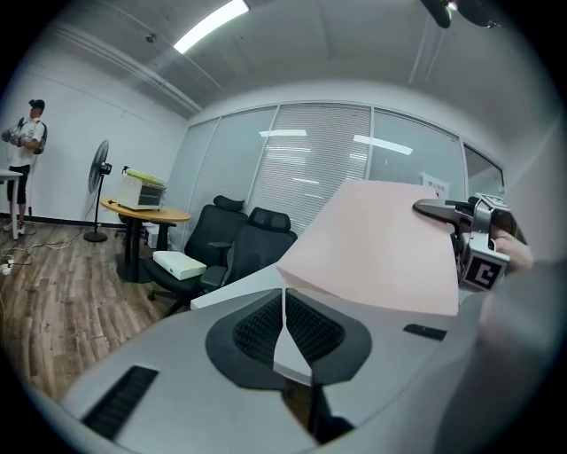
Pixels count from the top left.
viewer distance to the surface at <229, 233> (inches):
44.3
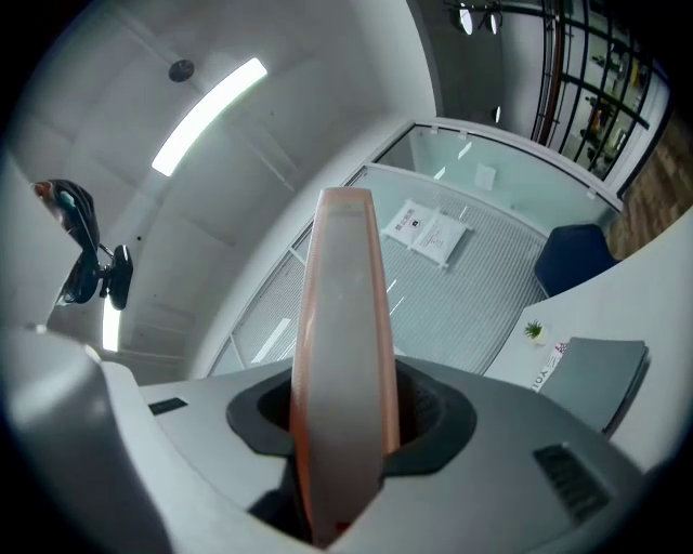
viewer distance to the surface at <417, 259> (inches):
36.6
